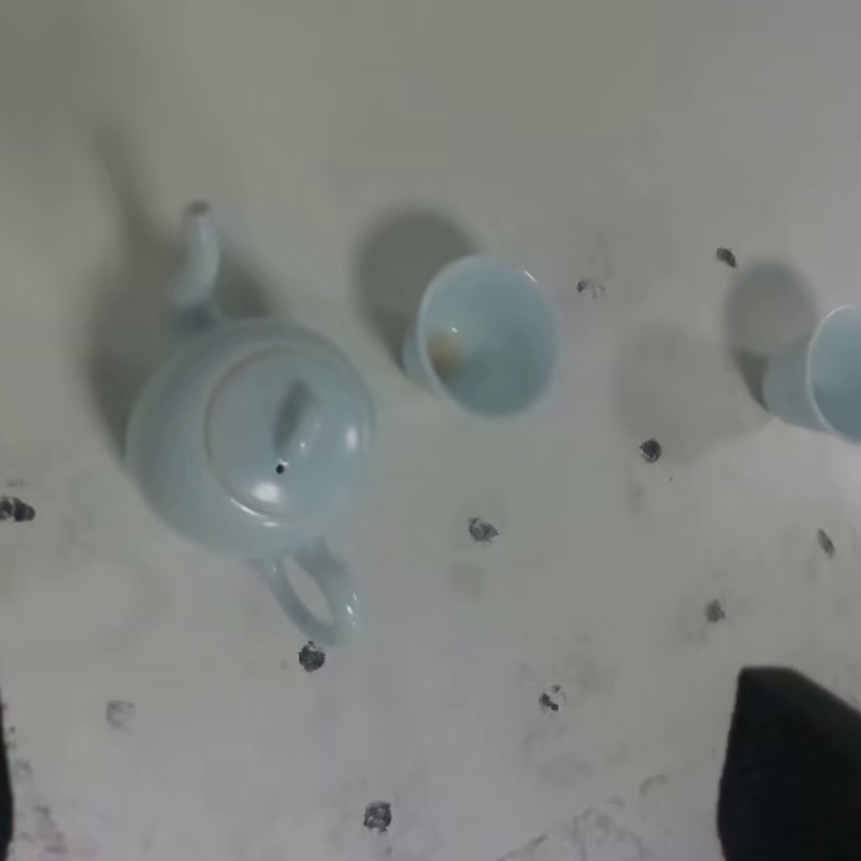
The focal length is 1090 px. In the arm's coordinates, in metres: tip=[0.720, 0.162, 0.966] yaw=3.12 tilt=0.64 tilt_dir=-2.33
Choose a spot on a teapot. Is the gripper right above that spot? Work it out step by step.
Teapot: pixel (254, 440)
Going straight down, the gripper lands at: (9, 575)
Gap right in the image ≈ 0.049 m
Gap up in the image ≈ 0.038 m
Image right, in the arm's axes = (cos(yaw), sin(yaw)) = (cos(3.12), sin(3.12)) = (-1.000, 0.022)
Image up, in the arm's axes = (-sin(yaw), cos(yaw)) = (-0.022, -1.000)
Move = gap right × image right + gap up × image up = 0.049 × (-1.000, 0.022) + 0.038 × (-0.022, -1.000) = (-0.050, -0.037) m
Goal = tip + move = (0.720, 0.162) + (-0.050, -0.037) = (0.670, 0.125) m
Distance to move = √((-0.050)² + (-0.037)²) = 0.062 m
Lined up (within 0.02 m)? 0.062 ≥ 0.02, so no
